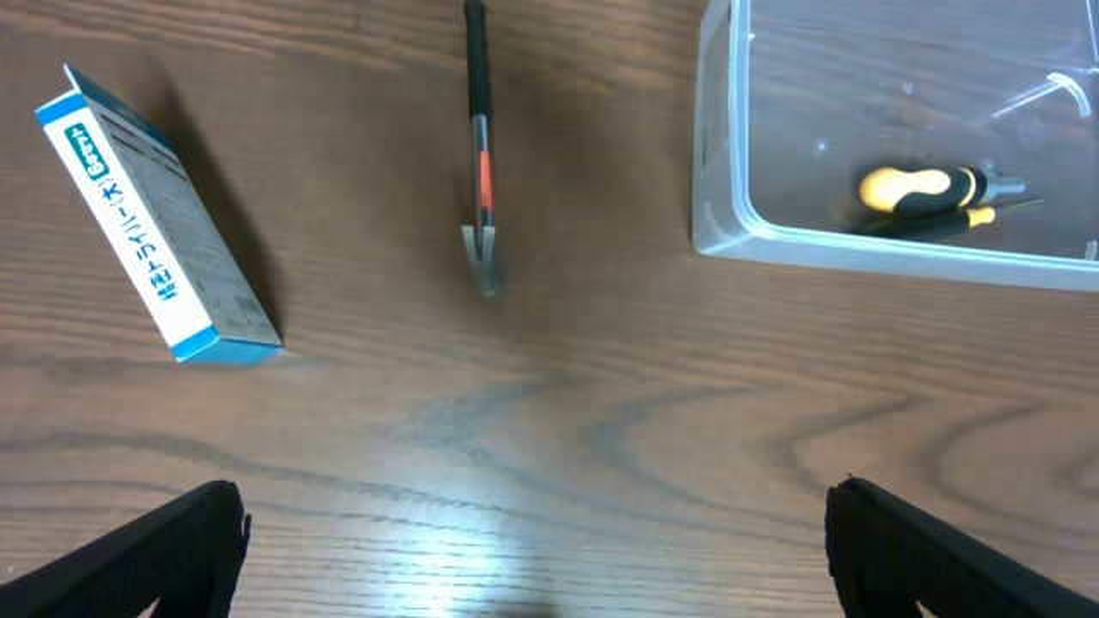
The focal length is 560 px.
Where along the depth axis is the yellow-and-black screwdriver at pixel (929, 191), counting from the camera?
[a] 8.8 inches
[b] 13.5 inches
b
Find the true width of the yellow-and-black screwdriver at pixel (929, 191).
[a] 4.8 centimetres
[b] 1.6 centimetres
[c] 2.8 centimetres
c
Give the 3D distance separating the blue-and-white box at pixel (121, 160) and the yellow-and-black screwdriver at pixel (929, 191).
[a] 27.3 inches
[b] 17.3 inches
b
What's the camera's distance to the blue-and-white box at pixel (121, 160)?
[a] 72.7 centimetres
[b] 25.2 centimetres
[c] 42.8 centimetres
b
